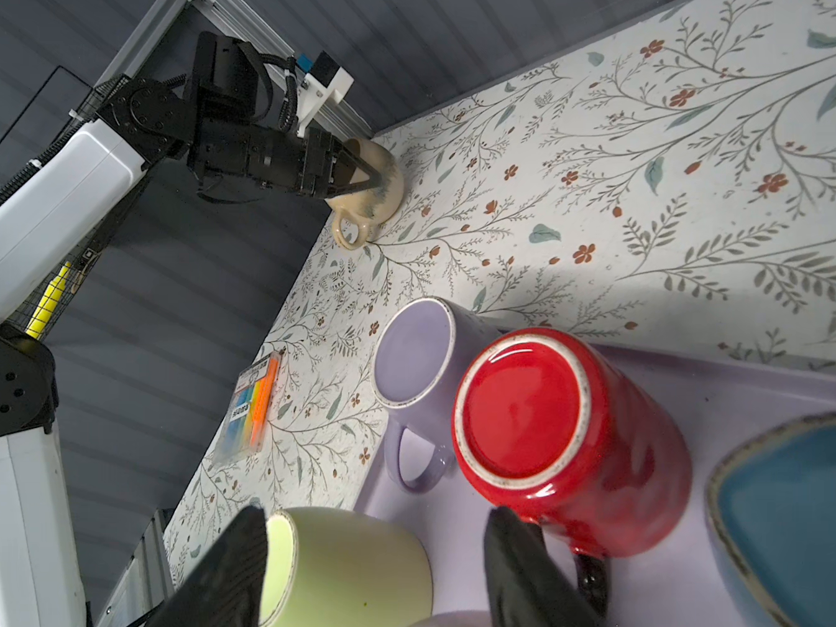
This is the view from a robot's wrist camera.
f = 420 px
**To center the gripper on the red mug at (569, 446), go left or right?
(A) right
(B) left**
A

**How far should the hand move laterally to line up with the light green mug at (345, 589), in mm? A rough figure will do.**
Left: 15 mm.

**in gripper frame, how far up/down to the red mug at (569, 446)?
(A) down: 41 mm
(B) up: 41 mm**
A

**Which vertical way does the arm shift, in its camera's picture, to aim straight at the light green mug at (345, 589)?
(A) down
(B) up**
A

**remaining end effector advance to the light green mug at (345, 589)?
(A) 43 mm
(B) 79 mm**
B

